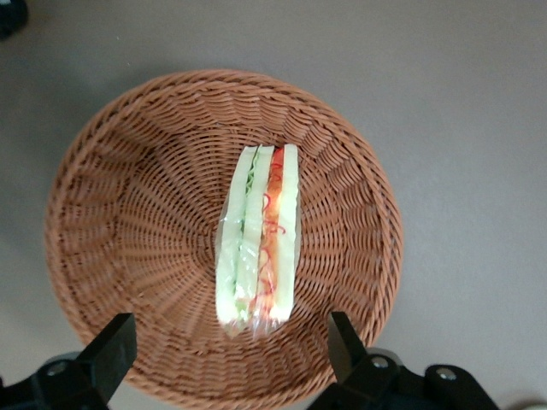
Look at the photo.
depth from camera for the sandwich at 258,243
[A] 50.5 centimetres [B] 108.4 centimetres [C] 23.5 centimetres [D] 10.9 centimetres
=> [C] 23.5 centimetres
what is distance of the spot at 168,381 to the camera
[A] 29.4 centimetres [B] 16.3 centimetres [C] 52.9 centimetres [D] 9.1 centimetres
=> [A] 29.4 centimetres
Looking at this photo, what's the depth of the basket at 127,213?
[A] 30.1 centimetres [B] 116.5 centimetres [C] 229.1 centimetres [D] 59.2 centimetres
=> [A] 30.1 centimetres
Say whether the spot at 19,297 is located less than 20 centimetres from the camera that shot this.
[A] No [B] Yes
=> [A] No
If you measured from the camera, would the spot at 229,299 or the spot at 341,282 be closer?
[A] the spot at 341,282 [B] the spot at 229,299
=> [B] the spot at 229,299
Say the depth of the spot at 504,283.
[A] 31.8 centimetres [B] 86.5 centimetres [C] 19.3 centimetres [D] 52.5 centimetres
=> [A] 31.8 centimetres
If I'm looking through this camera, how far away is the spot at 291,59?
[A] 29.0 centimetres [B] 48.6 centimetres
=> [A] 29.0 centimetres
